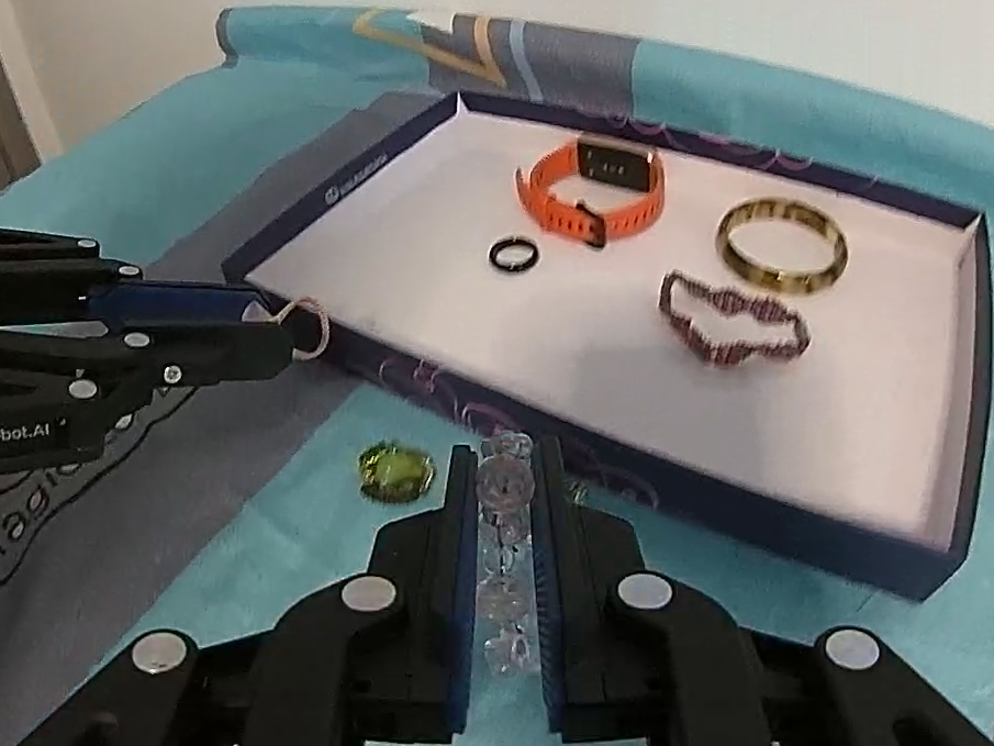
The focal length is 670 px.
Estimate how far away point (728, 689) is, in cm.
6.1
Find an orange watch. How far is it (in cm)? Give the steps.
Position in the image: (617, 167)
Endpoints: (517, 180), (662, 207)
Size in the image = sqrt((662 - 517)^2 + (207 - 180)^2) = 147 px
True size: about 7.0 cm
Distance from the camera = focal length * true size / size in the image = 670 * 7.0 / 147 = 31.9 cm
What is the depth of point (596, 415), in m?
0.234
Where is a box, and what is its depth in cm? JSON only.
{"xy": [844, 459], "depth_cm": 20.5}
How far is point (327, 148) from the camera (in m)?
0.405
